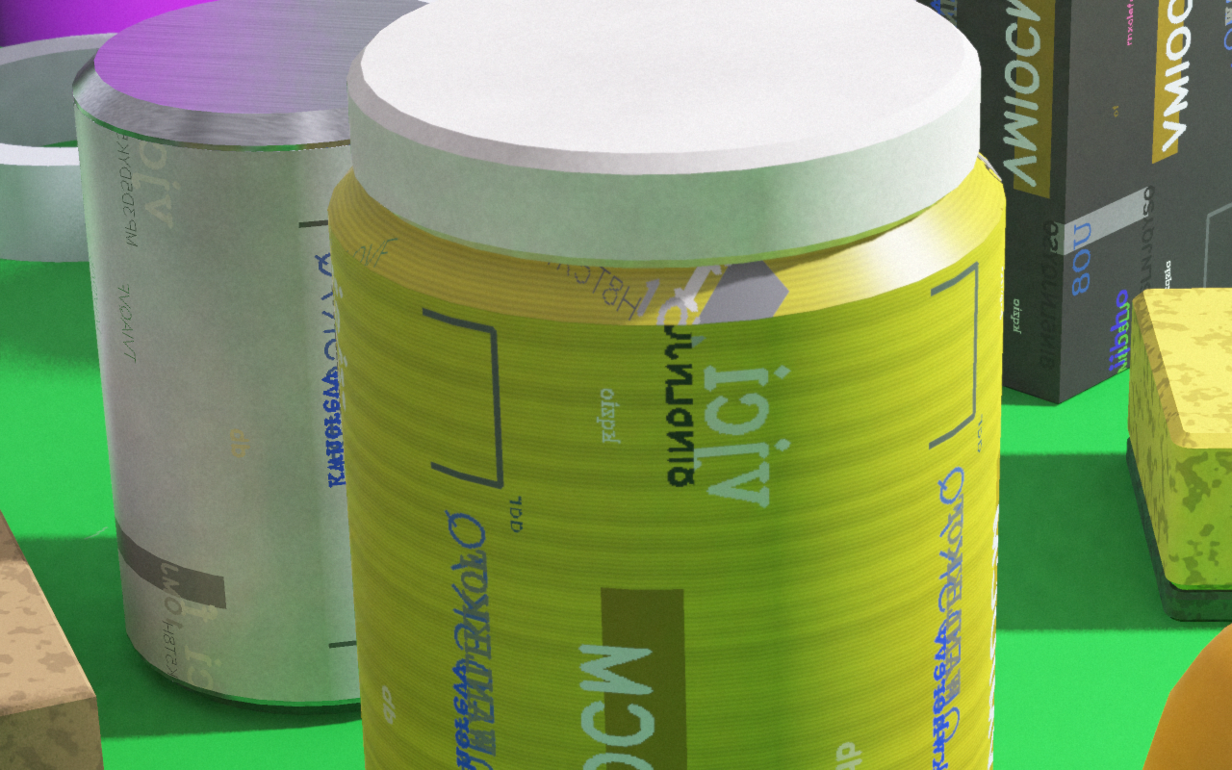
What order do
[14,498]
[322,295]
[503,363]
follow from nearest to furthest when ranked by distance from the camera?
[503,363], [322,295], [14,498]

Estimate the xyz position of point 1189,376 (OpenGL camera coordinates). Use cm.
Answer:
(10.5, 0.1, -59.5)

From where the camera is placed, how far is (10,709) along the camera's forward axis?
0.498m

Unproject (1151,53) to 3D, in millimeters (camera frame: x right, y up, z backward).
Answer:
(109, 68, -663)

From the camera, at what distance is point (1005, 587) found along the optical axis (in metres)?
0.601

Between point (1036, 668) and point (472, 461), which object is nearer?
point (472, 461)

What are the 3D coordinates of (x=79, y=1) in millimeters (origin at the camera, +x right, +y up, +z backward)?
(-150, 107, -907)

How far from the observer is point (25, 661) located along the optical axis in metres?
0.511

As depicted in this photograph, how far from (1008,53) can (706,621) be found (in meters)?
0.271

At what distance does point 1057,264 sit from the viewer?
661 millimetres

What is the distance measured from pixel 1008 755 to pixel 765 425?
0.164m

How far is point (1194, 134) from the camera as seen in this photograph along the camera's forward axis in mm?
683

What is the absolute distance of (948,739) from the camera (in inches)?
17.17

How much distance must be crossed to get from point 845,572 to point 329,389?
147 mm

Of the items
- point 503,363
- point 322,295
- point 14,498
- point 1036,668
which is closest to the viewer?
point 503,363

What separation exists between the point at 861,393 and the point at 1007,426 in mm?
267

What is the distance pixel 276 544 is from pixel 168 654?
0.115 ft

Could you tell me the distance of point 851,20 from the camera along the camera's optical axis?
1.425ft

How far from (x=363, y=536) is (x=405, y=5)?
0.162 meters

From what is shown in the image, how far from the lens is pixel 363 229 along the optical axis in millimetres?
417

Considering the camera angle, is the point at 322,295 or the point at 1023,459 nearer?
the point at 322,295

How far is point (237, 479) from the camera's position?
54.3 cm
